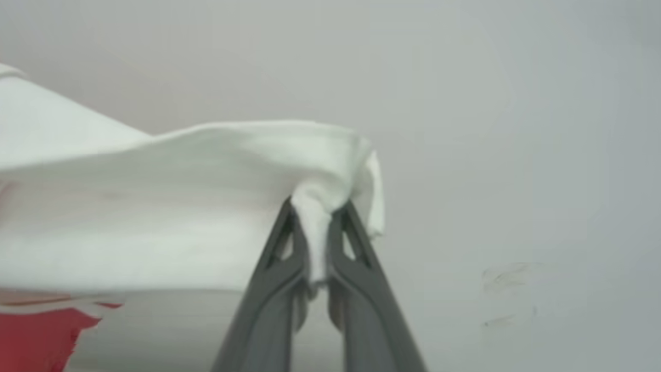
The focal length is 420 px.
the spot at pixel (424, 11) camera distance = 0.418 metres.
measured depth of the spot at pixel (643, 301) = 0.668 metres.
nearest to cam (the spot at pixel (633, 329)|the spot at pixel (590, 31)) = The spot at pixel (590, 31).
the spot at pixel (329, 90) camera range = 0.447 metres.
the spot at pixel (565, 361) depth (from camera) = 0.722 metres.
the spot at pixel (601, 337) observed depth = 0.703 metres.
straight-line distance the spot at pixel (424, 11) to the spot at pixel (633, 329) = 0.650 metres.
